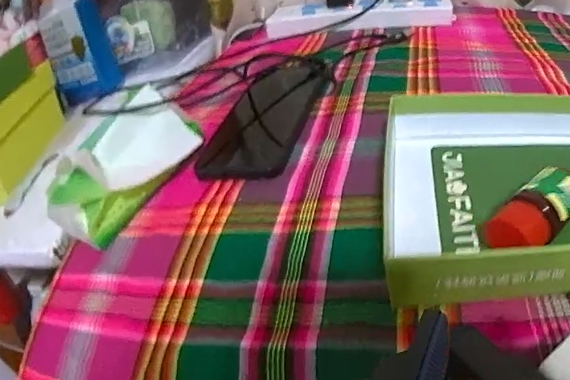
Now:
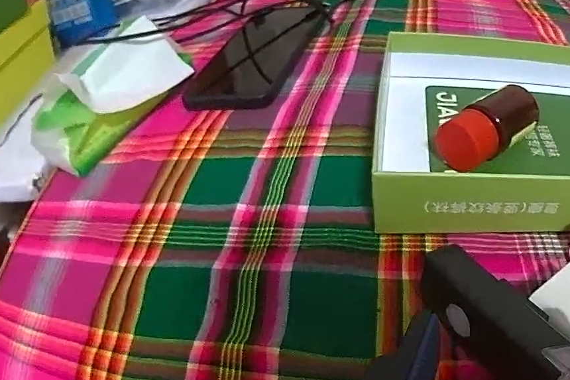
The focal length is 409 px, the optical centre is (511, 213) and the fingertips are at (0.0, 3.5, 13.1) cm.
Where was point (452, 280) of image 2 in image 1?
[469, 363]
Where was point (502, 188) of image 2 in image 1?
[510, 257]
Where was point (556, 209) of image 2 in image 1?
[563, 275]
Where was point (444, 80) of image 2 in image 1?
[449, 139]
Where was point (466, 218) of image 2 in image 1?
[478, 290]
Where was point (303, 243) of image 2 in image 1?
[324, 319]
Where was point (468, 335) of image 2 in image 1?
out of view
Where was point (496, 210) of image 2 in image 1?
[505, 281]
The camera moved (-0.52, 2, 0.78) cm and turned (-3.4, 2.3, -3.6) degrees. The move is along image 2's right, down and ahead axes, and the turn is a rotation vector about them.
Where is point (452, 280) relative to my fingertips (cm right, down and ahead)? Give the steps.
Match in image 1: (469, 363)
Lens distortion: too large to triangulate
Depth ≈ 13.4 cm
Right of the camera = (x - centre x) × depth / focal length = (452 - 511) × 13.4 / 409 = -1.9 cm
Down from the camera = (y - centre y) × depth / focal length = (280 - 213) × 13.4 / 409 = 2.2 cm
Offset = (right, down, depth) - fingertips = (-1.9, 2.2, 13.4) - (0.0, 3.5, 13.1) = (-1.9, -1.3, 0.3) cm
Would closing now pinch that exact spot? maybe
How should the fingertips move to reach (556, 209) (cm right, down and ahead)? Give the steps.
Match in image 1: (563, 275)
Lens distortion: small
Corrected for the turn = (563, 275) rotated by (3.4, -2.3, 3.6) degrees = (543, 253)
Shift in y = 253 - 209 = 44 px
Pixels from centre = 253 - 213 = 40 px
Depth = (focal length × move down - pixels from centre × move ahead) / shift = (409 × 2 - 40 × 0.78) / 44 = (818 - 31.2) / 44 = 786.8 / 44 = 17.9 cm
Right of the camera = (x - centre x) × depth / focal length = (556 - 511) × 17.9 / 409 = 2.0 cm
Down from the camera = (y - centre y) × depth / focal length = (209 - 213) × 17.9 / 409 = -0.2 cm
Offset = (right, down, depth) - fingertips = (2.0, -0.2, 17.9) - (0.0, 3.5, 13.1) = (2.0, -3.7, 4.8) cm
Would closing now pinch that exact spot? no
